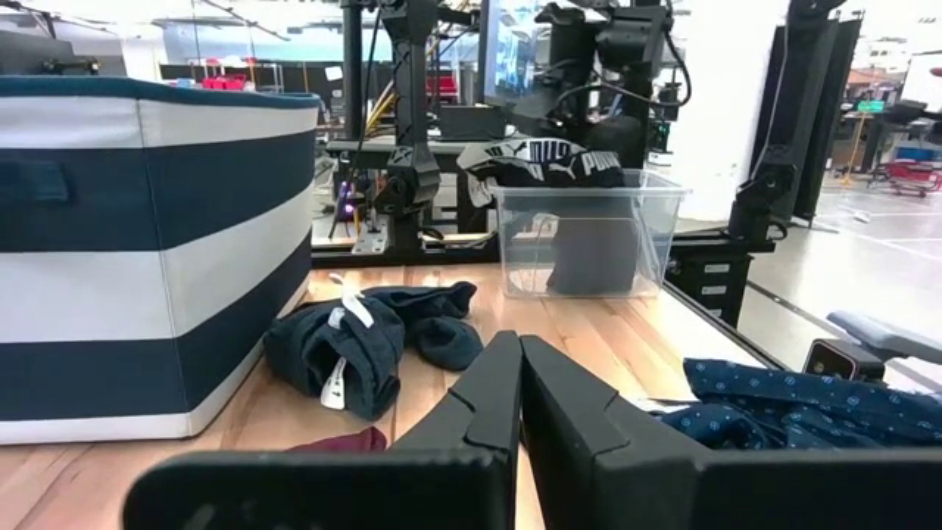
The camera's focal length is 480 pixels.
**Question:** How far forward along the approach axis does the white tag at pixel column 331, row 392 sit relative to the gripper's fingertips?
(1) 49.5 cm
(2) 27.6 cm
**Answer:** 2

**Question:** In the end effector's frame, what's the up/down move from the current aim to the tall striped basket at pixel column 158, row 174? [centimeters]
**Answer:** 0.6 cm up

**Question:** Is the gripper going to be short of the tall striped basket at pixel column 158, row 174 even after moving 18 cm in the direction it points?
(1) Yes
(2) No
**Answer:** 1

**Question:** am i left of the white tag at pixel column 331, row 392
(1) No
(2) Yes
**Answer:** 1

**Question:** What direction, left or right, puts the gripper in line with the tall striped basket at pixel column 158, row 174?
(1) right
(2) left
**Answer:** 2

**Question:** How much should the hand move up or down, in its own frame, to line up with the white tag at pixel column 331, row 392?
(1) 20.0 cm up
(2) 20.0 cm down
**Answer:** 2

